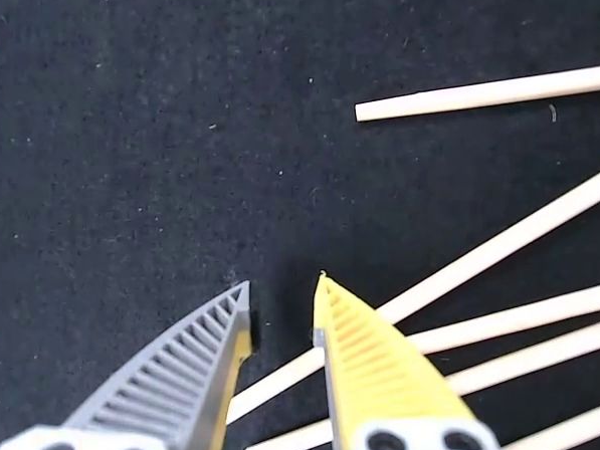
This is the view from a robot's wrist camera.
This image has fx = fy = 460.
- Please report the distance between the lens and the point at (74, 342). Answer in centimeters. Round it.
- It's 14 centimetres away.
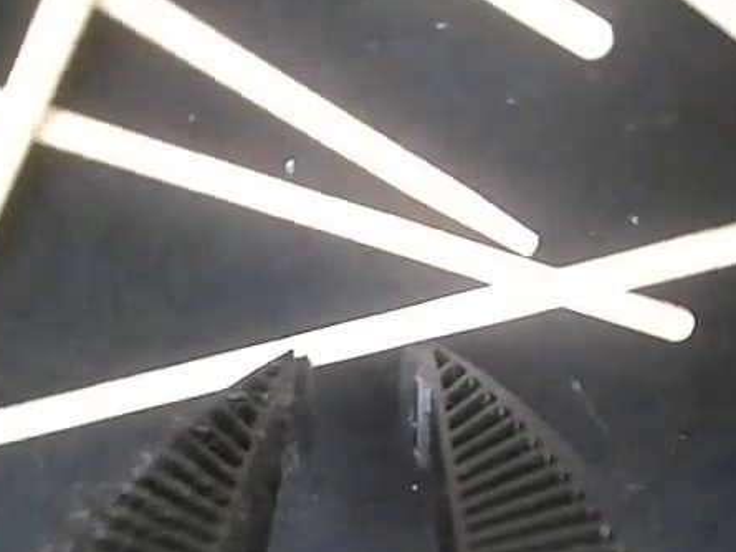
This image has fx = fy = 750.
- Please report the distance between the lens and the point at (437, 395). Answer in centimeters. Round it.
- It's 11 centimetres away.
